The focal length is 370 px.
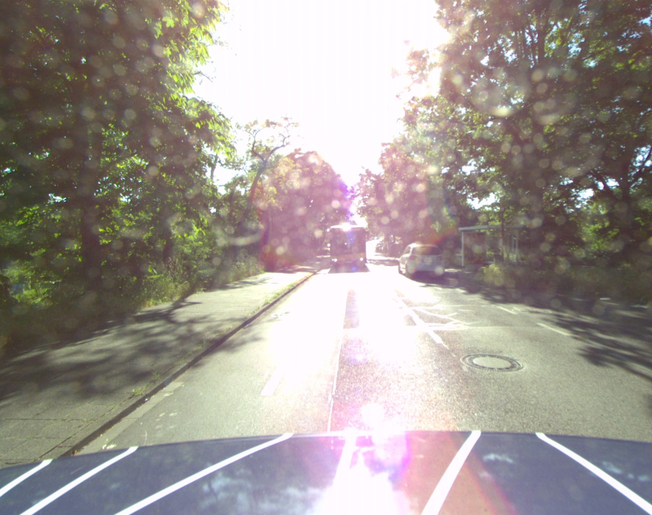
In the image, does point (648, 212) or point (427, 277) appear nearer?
point (427, 277)

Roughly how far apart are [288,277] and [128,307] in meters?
10.2

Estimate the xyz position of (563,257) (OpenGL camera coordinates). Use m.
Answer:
(15.83, -0.02, -23.04)

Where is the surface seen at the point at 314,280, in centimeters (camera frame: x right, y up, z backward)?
(-45, -110, -1743)

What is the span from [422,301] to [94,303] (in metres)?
8.00

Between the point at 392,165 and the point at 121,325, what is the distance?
894 inches

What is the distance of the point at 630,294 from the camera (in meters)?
8.92

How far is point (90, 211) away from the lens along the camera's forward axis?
31.7 ft

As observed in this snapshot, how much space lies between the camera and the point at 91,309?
7.86 m

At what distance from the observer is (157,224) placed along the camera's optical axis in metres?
11.8

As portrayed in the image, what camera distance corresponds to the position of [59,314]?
289 inches

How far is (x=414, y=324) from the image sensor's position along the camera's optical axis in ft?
24.7

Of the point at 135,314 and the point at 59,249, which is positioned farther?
the point at 59,249

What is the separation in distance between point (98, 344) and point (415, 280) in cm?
1240

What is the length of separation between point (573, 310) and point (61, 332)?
35.3ft

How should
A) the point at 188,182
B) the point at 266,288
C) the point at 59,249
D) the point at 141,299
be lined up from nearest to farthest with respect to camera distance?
1. the point at 188,182
2. the point at 141,299
3. the point at 59,249
4. the point at 266,288

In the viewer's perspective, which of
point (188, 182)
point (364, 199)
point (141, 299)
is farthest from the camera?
point (364, 199)

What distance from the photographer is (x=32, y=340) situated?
6.05m

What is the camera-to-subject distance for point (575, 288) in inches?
424

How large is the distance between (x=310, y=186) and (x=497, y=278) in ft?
106

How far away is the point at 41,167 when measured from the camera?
30.7 ft

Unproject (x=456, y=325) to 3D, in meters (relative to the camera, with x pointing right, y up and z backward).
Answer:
(2.68, -1.38, -7.27)

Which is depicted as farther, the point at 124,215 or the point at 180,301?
the point at 124,215
